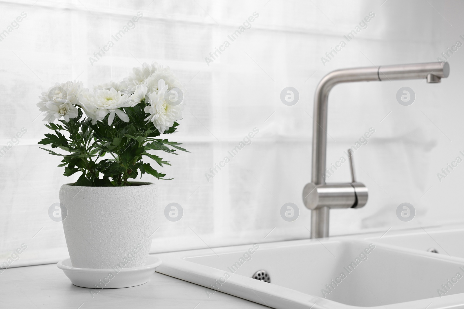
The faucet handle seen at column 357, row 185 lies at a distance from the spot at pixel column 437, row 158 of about 1 foot.
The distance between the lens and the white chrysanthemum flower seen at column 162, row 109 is 3 feet.
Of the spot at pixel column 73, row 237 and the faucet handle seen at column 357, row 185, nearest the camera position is the spot at pixel column 73, row 237.
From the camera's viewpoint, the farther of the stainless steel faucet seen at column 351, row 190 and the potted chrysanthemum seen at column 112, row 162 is the stainless steel faucet.
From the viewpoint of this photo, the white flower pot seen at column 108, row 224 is 3 feet away.
